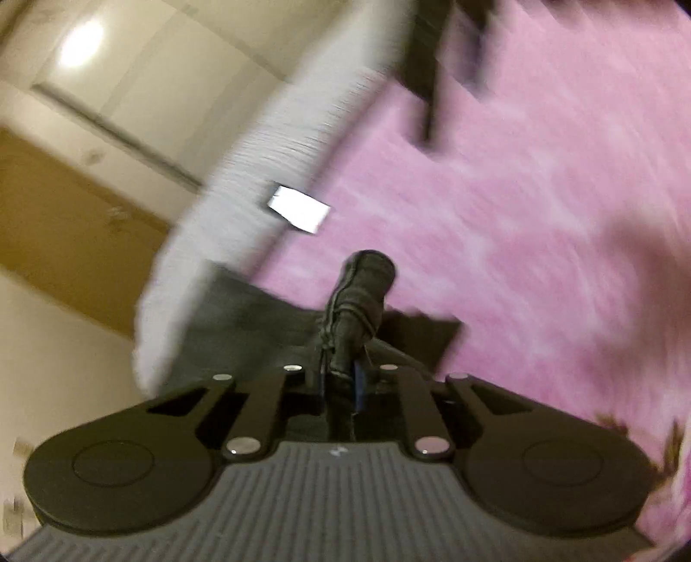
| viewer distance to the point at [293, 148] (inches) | 28 |
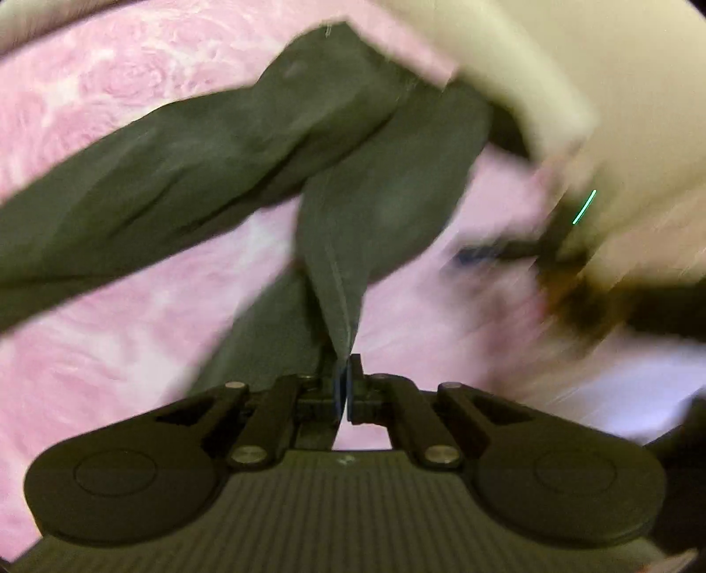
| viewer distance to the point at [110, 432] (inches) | 2 |
